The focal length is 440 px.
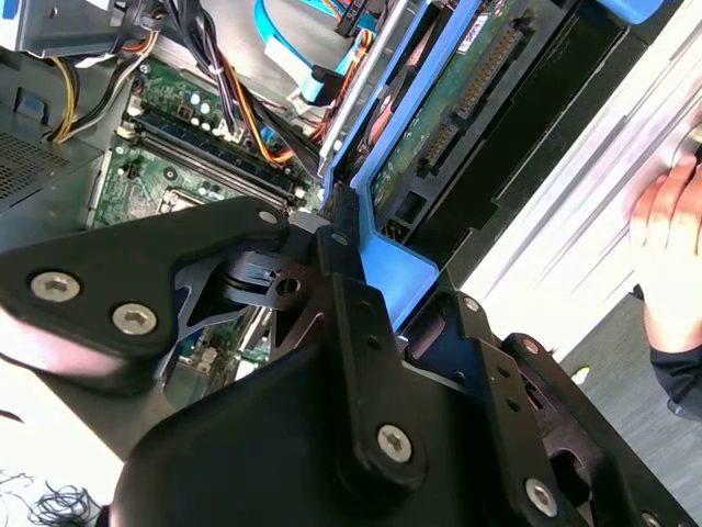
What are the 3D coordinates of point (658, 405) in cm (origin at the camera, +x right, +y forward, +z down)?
(124.6, 173.1, 58.4)

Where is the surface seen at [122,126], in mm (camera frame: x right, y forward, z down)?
(-179, 339, -106)

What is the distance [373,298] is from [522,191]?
0.157 metres

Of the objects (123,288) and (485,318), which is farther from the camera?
(485,318)

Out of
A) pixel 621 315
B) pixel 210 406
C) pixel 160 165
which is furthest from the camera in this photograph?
pixel 621 315

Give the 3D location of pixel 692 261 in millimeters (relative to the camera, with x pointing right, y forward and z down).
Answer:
(299, 374, 1)

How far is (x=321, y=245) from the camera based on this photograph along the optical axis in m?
0.114

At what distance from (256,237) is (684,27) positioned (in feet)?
1.372

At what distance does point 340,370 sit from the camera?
0.074 m

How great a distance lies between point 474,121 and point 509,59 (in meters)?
0.018

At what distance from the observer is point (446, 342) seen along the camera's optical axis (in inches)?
4.50

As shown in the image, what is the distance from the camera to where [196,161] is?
0.364 metres

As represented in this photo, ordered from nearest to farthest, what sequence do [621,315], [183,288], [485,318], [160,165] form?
[183,288] → [485,318] → [160,165] → [621,315]

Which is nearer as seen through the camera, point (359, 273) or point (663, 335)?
point (359, 273)

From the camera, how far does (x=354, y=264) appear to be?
0.111 metres

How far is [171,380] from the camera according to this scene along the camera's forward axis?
40.9 centimetres

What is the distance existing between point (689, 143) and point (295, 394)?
45.0 cm

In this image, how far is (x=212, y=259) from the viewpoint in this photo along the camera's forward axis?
0.090m

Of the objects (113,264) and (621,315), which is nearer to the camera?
(113,264)

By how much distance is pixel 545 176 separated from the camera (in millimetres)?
217

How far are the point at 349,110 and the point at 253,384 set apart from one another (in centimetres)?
18.3

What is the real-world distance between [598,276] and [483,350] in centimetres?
42.3

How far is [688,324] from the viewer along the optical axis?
467 mm
